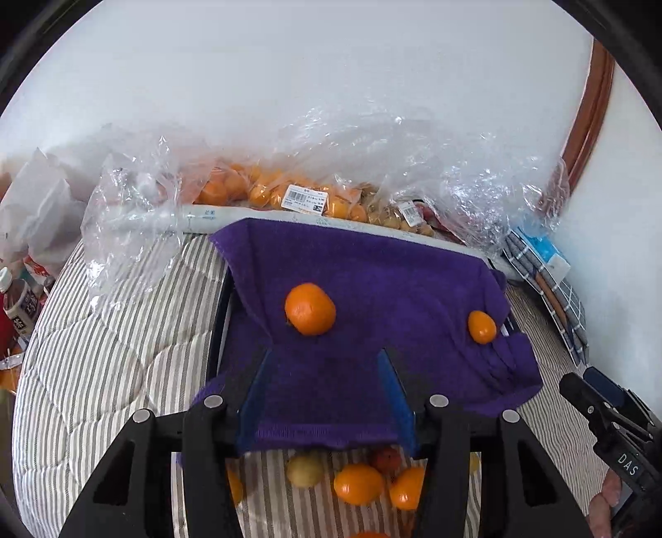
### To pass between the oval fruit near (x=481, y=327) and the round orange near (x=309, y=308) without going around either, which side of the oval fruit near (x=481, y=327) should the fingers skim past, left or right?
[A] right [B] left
B

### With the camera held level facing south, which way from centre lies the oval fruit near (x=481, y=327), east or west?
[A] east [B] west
B

